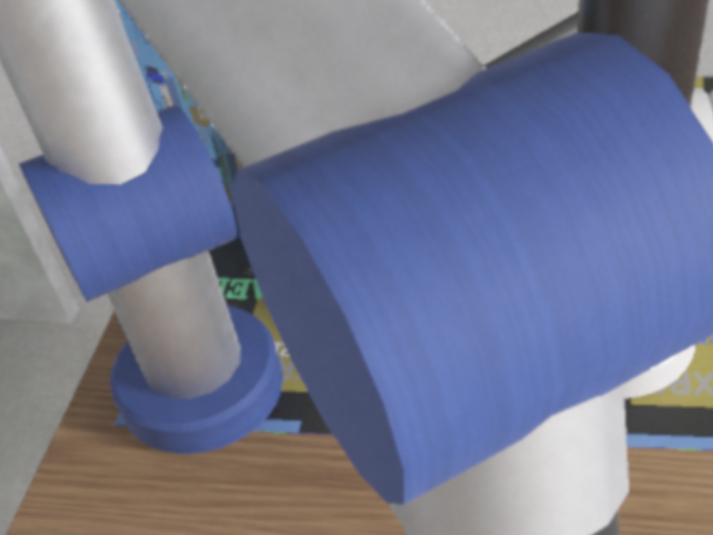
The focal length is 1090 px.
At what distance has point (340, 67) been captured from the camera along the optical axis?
274 millimetres

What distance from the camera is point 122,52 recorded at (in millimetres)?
632

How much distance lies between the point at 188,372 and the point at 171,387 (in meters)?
0.02

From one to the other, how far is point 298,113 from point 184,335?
47.4 centimetres

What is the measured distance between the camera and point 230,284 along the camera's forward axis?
2.955 ft

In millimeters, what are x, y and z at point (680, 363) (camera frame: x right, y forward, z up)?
(231, 758, -68)

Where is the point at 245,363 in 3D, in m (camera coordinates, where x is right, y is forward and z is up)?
(-0.078, 0.793, -0.068)

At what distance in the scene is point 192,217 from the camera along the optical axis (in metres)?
0.67

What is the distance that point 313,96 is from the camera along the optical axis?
10.80 inches

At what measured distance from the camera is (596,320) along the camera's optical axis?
0.24 meters

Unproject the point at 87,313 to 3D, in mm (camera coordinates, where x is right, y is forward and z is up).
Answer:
(-504, 2151, -89)

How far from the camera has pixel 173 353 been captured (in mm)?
742

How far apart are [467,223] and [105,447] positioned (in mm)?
617

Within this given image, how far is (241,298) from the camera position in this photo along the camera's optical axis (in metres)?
0.89

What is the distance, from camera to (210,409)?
767 millimetres
